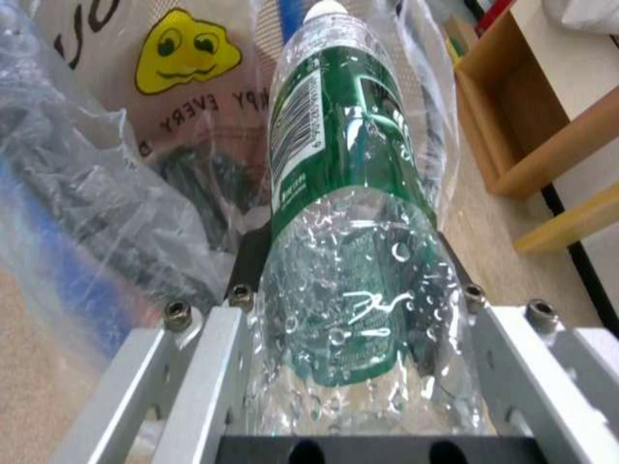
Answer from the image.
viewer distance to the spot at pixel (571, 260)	125.6 centimeters
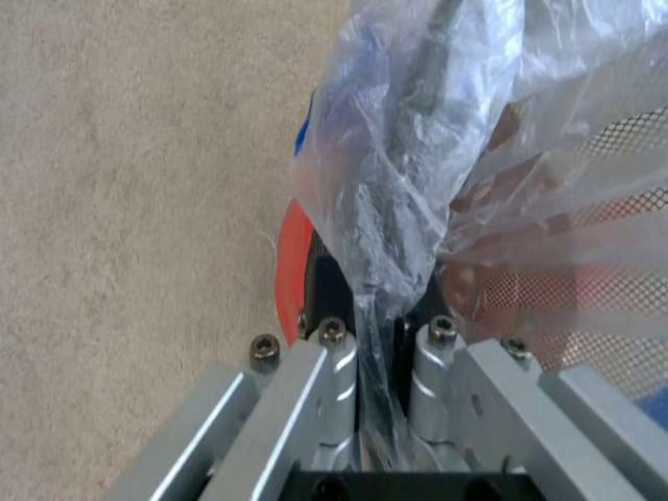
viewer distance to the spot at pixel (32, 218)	34.8 centimeters
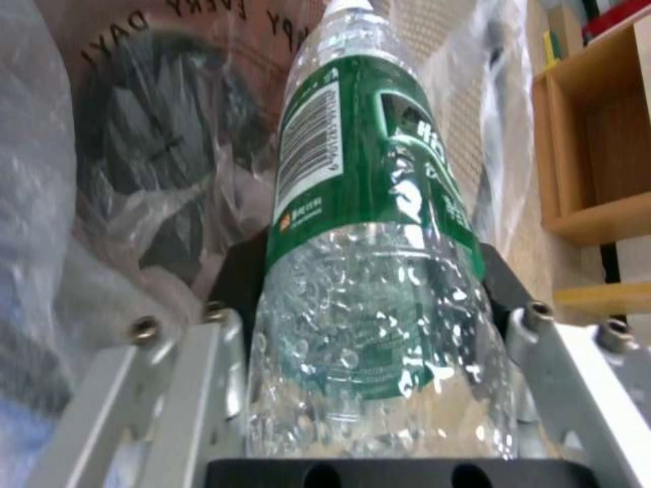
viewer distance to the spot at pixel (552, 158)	104.1 centimeters
